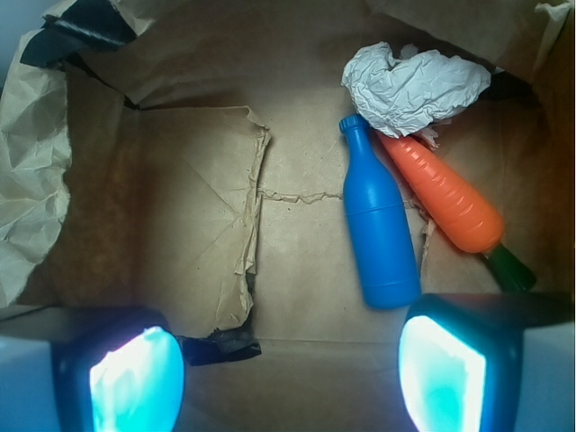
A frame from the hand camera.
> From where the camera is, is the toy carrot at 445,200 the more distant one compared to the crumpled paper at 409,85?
yes
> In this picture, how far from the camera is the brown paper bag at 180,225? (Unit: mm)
198 millimetres
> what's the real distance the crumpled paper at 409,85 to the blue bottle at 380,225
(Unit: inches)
2.8 inches
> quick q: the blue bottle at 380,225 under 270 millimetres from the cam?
yes
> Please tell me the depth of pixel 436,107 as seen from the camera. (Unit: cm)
14.1 centimetres
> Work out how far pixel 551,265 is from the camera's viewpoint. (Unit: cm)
15.0 centimetres
